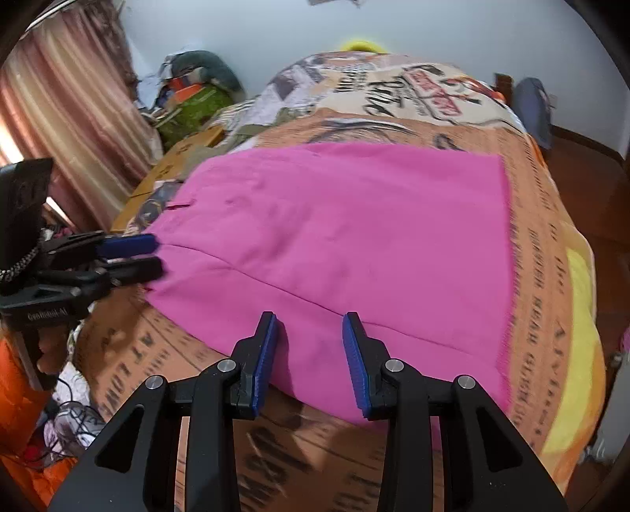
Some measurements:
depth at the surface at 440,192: 19.0 cm
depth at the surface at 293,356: 11.2 cm
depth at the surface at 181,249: 17.1 cm
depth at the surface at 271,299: 13.5 cm
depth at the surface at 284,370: 10.8 cm
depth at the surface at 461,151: 21.2 cm
